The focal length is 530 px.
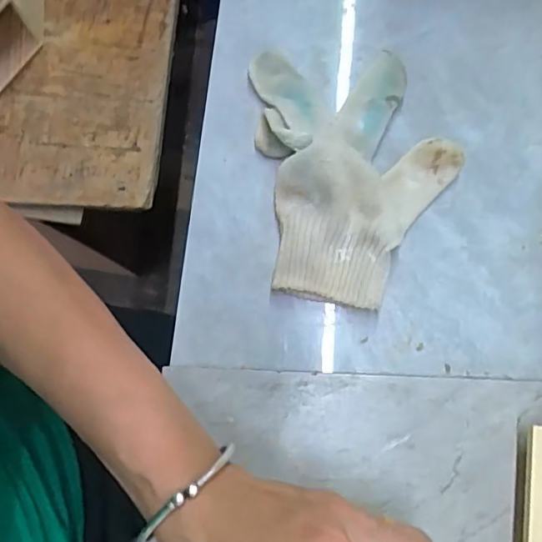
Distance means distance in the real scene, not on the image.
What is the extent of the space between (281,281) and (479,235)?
0.417ft

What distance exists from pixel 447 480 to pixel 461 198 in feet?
0.549

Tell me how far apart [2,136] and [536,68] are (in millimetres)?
561

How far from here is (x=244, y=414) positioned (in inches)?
12.03

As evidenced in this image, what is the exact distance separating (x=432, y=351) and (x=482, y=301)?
0.044 meters

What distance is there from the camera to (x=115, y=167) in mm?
603

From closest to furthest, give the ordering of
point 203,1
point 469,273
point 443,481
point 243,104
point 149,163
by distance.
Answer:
1. point 443,481
2. point 469,273
3. point 243,104
4. point 149,163
5. point 203,1

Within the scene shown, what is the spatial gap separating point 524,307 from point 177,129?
0.871 metres

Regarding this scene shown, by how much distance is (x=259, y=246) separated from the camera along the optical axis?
0.327 meters

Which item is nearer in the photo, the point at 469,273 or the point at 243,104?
the point at 469,273

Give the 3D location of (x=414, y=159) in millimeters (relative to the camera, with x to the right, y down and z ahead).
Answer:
(89, -69, 329)

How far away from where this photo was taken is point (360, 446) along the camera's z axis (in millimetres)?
300

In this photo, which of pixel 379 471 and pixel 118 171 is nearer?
pixel 379 471

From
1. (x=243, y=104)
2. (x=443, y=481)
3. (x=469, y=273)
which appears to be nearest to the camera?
(x=443, y=481)

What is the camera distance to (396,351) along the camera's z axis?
317 millimetres

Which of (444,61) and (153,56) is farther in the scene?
(153,56)

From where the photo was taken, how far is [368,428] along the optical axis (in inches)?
11.86

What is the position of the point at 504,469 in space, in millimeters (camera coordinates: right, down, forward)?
(130, 111, 294)

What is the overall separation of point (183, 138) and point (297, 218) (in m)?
0.787

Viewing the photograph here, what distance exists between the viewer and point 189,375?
0.313 metres

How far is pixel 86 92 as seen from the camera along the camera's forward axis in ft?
2.076

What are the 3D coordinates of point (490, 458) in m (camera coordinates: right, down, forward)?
(0.123, 0.105, 0.295)

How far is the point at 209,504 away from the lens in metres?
0.220
